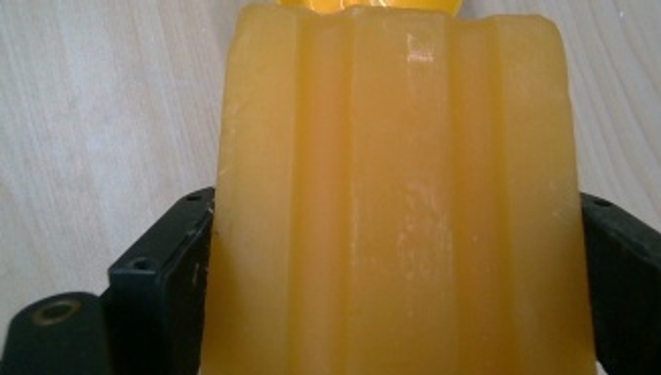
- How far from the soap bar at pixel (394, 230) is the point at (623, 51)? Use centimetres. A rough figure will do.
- About 21 centimeters.
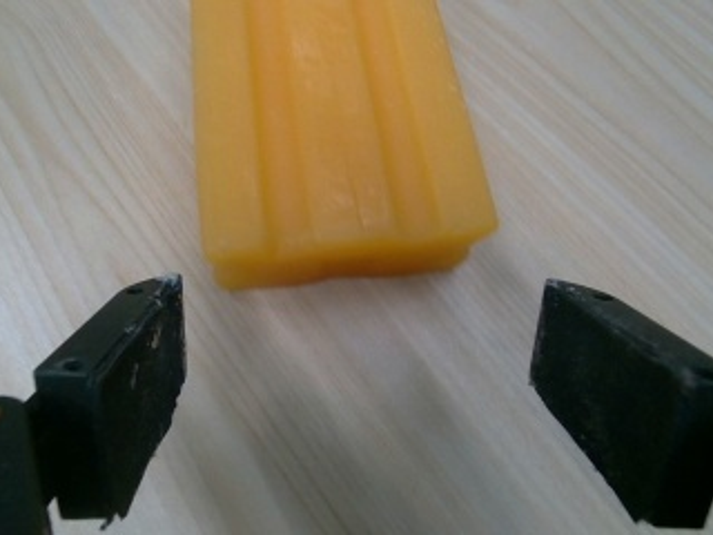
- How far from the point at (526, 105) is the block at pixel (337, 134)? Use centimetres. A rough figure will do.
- About 8 centimeters.
